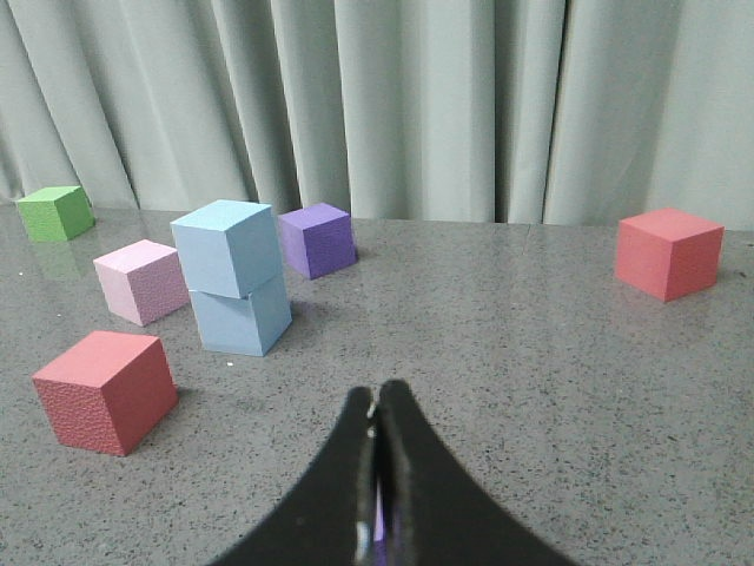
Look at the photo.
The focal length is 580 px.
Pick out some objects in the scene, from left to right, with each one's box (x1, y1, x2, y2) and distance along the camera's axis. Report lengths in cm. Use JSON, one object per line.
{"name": "green cube", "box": [18, 186, 94, 242], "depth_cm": 79.8}
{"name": "pink cube", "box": [33, 331, 178, 455], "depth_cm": 38.8}
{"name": "pink cube", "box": [94, 239, 190, 325], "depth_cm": 56.2}
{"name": "light blue cube", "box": [171, 200, 283, 298], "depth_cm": 45.3}
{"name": "light blue cube", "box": [190, 274, 292, 356], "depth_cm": 49.3}
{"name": "pink cube", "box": [615, 209, 725, 302], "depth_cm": 50.8}

